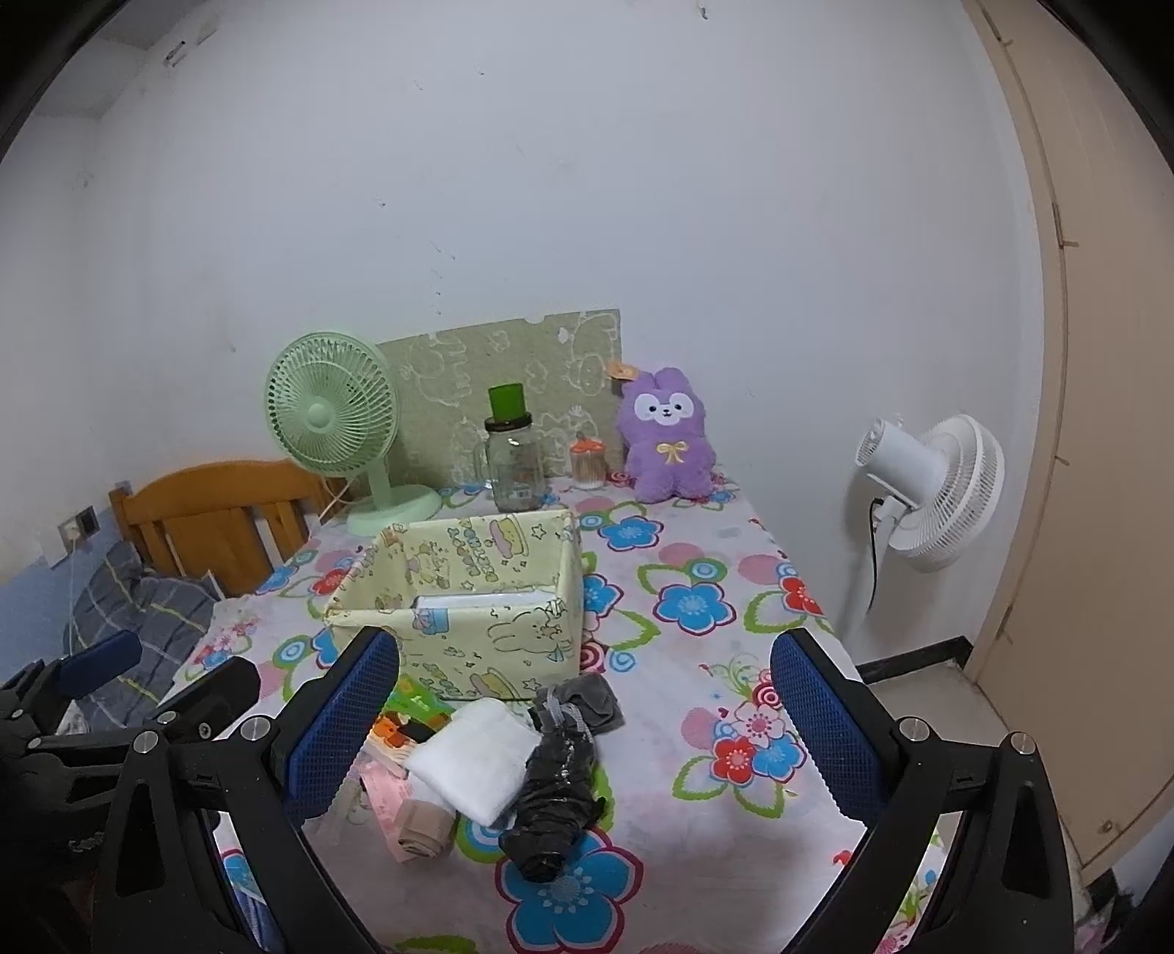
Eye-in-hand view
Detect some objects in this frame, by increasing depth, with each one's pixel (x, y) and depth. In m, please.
1. beige rolled cloth: [425, 823]; 0.211 m
2. black plastic bag: [555, 805]; 0.215 m
3. white folded cloth: [476, 763]; 0.249 m
4. gray cloth: [598, 707]; 0.280 m
5. green electric fan: [332, 399]; 0.527 m
6. white electric fan: [943, 485]; 0.570 m
7. purple plush toy: [660, 418]; 0.660 m
8. glass jar: [516, 477]; 0.668 m
9. small jar: [588, 464]; 0.718 m

